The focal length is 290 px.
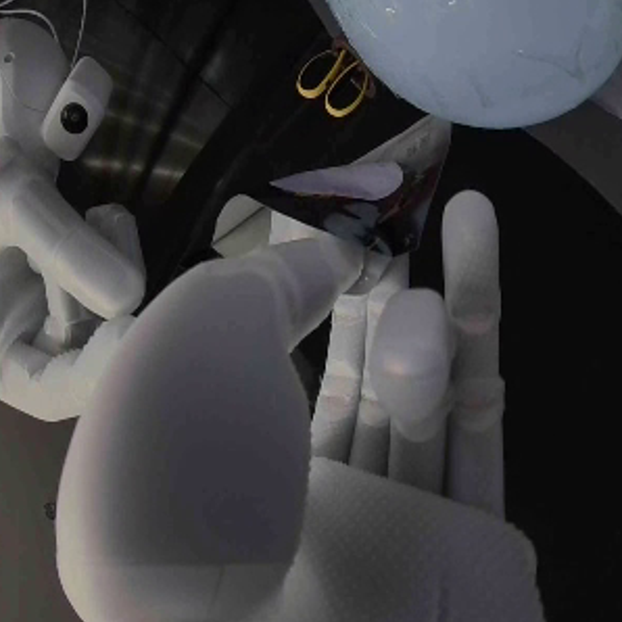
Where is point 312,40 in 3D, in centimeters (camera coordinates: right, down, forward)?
(2.0, -87.6, 95.5)

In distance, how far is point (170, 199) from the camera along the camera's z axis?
3.680ft

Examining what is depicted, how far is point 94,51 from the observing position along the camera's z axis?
2.160 feet

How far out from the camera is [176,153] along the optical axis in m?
1.051

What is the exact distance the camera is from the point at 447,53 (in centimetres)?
8.9

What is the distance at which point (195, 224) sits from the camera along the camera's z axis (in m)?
1.204

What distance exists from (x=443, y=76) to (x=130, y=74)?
116.3cm

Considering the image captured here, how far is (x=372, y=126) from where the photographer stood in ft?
1.065

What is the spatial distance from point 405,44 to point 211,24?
1.090 m

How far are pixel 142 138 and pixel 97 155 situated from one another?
7.66 inches

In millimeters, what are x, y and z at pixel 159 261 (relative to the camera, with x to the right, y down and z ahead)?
(-731, -198, 1244)

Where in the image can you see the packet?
(351,201)

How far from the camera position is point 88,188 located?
0.886m

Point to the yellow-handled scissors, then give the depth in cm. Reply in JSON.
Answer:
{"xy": [335, 80], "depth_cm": 33.9}

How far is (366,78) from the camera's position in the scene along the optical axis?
0.331m

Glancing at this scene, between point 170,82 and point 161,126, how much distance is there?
0.498 ft
